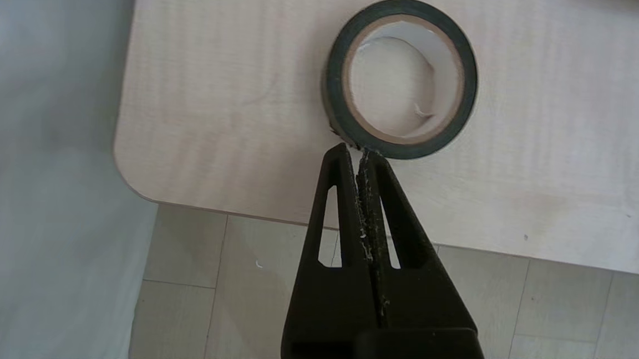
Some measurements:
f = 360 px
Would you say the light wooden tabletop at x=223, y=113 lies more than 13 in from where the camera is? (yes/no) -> No
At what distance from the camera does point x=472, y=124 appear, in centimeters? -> 15 cm
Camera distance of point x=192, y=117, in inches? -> 5 in
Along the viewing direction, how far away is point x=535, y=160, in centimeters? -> 15 cm
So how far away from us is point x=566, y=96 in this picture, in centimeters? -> 15 cm
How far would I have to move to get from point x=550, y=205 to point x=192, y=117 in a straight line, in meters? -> 0.15 m
